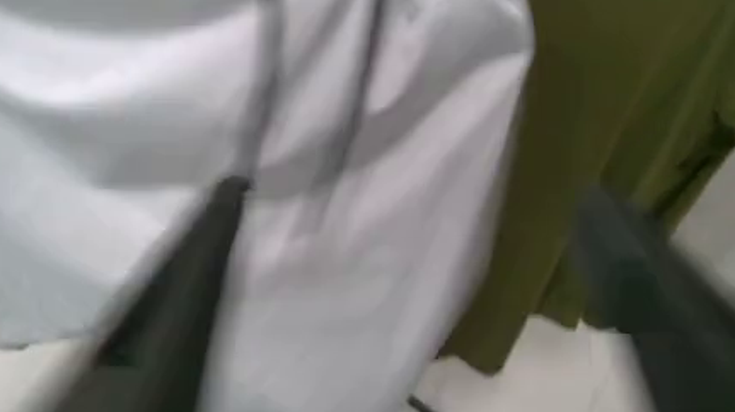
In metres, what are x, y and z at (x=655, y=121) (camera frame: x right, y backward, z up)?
(0.260, -0.493, 0.076)

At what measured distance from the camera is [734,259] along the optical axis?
1.070m

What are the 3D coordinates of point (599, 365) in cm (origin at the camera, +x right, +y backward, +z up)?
(52.0, -122.3, -35.7)

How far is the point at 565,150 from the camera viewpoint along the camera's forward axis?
483 mm

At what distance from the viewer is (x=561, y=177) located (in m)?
0.502

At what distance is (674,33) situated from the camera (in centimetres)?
41.7

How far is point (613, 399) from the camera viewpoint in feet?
3.838

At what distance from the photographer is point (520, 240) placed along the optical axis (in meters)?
0.563

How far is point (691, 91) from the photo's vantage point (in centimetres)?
46.8

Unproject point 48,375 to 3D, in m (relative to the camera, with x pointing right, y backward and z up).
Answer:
(-0.623, -1.059, -0.331)

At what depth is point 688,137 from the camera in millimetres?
532

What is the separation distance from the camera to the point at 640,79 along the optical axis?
0.432m
